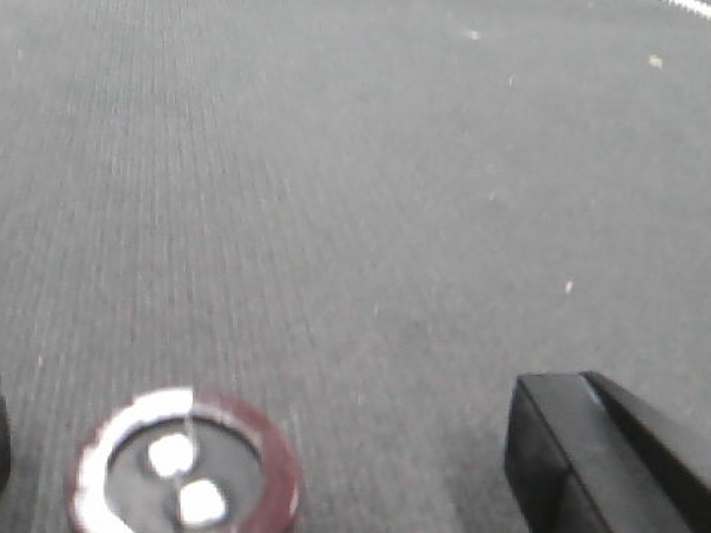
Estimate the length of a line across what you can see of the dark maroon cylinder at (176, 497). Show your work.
Real size ~ 2.9 cm
Edge pixels: (67, 497), (299, 497)
Size in the image = 299 - 67 = 232 px
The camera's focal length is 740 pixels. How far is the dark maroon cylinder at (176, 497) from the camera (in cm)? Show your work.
Depth = focal length * real size / size in the image = 740 * 2.9 / 232 = 9.2 cm
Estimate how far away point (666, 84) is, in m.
0.389
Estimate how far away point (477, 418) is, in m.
0.167
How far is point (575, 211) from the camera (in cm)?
25.5
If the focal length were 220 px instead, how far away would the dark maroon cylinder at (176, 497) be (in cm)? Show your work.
Depth = focal length * real size / size in the image = 220 * 2.9 / 232 = 2.8 cm
